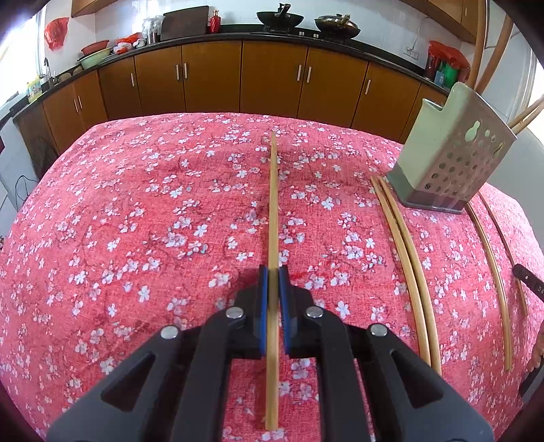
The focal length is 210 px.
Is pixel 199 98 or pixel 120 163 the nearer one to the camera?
pixel 120 163

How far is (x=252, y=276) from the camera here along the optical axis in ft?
0.41

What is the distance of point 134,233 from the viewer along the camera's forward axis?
134 millimetres

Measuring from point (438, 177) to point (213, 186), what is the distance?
217 millimetres

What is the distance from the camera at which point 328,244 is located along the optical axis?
0.479 feet

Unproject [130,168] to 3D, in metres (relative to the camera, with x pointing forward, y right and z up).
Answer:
(0.179, -0.148, 0.056)

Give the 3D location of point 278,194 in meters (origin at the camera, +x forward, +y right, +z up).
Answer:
(0.172, 0.006, 0.022)

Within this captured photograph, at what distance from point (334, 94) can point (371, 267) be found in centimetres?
129.7

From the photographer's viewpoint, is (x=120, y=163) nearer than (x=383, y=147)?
Yes

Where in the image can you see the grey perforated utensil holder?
(452, 163)

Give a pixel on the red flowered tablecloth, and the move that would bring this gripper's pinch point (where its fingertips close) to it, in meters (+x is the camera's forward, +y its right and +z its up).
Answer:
[136, 221], offset (0.010, -0.106, 0.035)

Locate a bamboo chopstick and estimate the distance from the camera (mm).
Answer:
(272,203), 161 mm

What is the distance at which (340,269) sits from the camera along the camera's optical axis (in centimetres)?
13.4

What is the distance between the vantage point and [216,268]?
0.413ft

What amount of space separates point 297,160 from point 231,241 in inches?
4.55

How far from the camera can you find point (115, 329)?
8.8 centimetres

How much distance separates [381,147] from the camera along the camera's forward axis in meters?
0.26

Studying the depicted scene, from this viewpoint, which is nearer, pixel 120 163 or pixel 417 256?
pixel 417 256

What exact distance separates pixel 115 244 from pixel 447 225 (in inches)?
12.64

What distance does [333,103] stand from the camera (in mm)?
1135
